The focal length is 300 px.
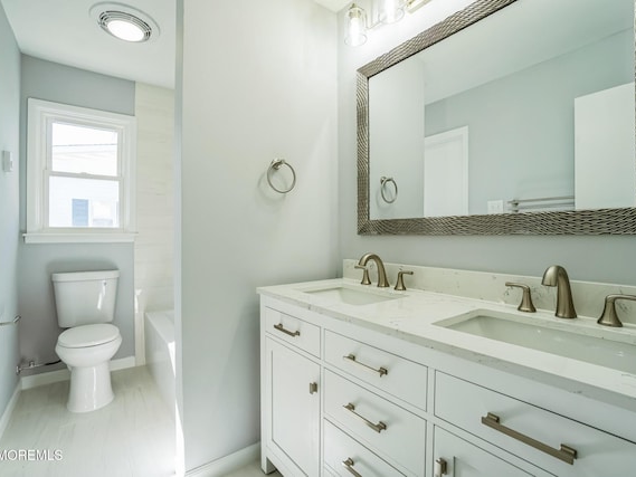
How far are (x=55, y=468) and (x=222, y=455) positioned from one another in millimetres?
845

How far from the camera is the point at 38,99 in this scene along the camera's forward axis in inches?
88.0

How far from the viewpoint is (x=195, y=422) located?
4.42 feet

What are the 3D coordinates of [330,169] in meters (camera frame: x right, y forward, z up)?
(0.07, 1.85, 0.43)

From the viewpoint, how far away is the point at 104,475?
4.60ft

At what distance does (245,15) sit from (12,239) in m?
2.13

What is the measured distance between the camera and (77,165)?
2461 millimetres

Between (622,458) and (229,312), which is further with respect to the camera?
(229,312)

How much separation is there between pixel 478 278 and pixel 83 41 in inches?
114

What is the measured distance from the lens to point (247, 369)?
4.96 ft

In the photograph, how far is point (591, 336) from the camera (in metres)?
0.85

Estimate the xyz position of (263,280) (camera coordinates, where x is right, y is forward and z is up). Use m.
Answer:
(-0.29, 1.57, -0.23)

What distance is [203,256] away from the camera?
1376mm

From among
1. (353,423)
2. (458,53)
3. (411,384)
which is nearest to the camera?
(411,384)

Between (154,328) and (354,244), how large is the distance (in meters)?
1.67

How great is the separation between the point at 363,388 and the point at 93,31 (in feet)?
8.85

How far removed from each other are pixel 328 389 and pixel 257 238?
0.80 metres

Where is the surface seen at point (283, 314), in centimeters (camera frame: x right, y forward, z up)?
(-15, 128, -33)

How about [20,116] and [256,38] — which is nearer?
[256,38]

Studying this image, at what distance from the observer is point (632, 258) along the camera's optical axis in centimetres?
91

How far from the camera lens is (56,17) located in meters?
1.80

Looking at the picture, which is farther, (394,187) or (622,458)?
(394,187)

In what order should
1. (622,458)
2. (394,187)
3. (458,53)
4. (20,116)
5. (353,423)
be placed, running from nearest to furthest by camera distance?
(622,458) < (353,423) < (458,53) < (394,187) < (20,116)
